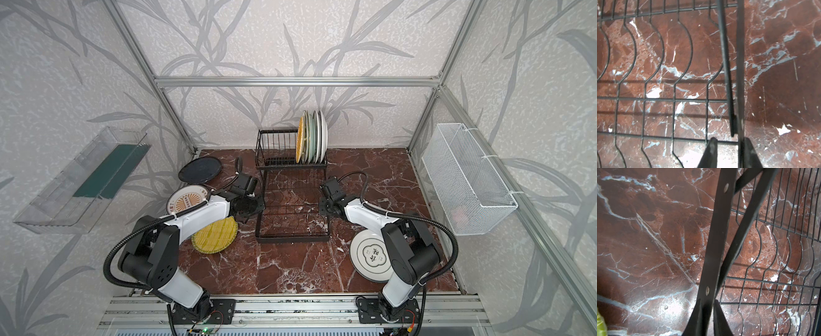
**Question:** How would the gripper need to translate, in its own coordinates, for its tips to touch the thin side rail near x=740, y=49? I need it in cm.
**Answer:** right by 1.2 centimeters, up by 3.5 centimeters and forward by 8.5 centimeters

